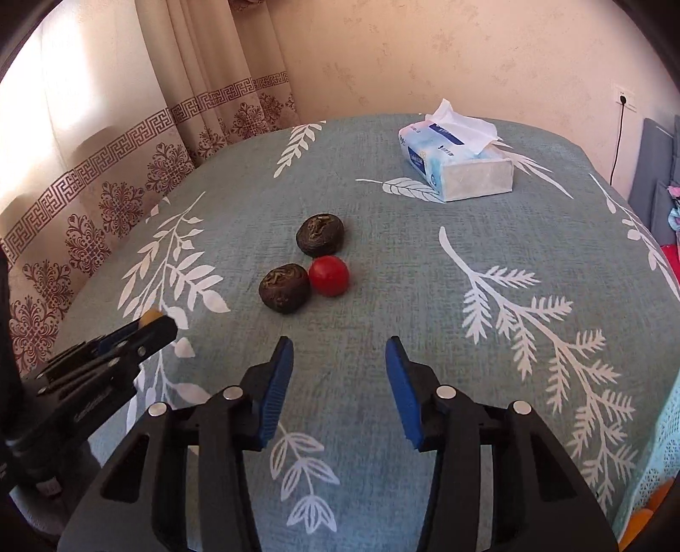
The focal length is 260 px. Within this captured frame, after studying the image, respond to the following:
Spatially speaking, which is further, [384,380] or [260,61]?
[260,61]

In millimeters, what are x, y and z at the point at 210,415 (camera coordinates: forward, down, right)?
(66, 42, -39)

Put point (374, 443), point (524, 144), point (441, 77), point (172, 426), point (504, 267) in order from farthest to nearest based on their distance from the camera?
point (441, 77), point (524, 144), point (504, 267), point (374, 443), point (172, 426)

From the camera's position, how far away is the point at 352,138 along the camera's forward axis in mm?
365

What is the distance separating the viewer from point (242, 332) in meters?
0.187

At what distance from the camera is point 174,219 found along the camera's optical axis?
33.5 cm

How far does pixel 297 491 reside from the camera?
0.106 metres

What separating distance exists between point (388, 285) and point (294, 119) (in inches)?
39.01

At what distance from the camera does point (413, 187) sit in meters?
0.264

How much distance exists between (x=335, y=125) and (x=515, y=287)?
15.25 inches

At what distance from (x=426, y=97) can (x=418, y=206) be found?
0.855 m

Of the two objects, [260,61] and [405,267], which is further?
[260,61]

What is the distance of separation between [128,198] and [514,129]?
0.765 m

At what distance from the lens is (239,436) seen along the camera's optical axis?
0.208 feet

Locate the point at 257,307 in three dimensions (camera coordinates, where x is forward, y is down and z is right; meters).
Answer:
(0.201, 0.023, -0.063)

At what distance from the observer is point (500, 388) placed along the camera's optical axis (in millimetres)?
120

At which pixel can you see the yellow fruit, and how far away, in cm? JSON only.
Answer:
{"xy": [152, 315], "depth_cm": 15.3}

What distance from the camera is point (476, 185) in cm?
22.4
